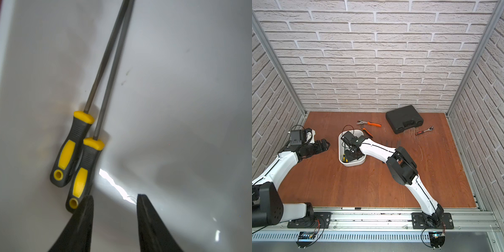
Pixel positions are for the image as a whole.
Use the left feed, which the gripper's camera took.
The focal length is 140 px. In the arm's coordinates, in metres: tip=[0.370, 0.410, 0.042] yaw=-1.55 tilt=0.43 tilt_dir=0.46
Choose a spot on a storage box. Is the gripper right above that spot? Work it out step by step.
Storage box: at (204, 87)
Where the gripper would land: (124, 186)
Error right in the image ≈ 0.058 m
Error up in the image ≈ 0.075 m
Image right, in the arm's axes = (cos(yaw), sin(yaw)) = (cos(-1.55), sin(-1.55)) = (0.021, -1.000)
Image up, in the arm's axes = (-sin(yaw), cos(yaw)) = (1.000, 0.021)
Move = error right · image right + error up · image up = 0.058 · (0.021, -1.000) + 0.075 · (1.000, 0.021) = (0.076, -0.056) m
Goal = tip + move = (0.370, 0.410) + (0.076, -0.056) = (0.446, 0.354) m
Length of the move = √(0.076² + (-0.056)²) = 0.094 m
Lined up (within 0.02 m)? 0.094 ≥ 0.02, so no
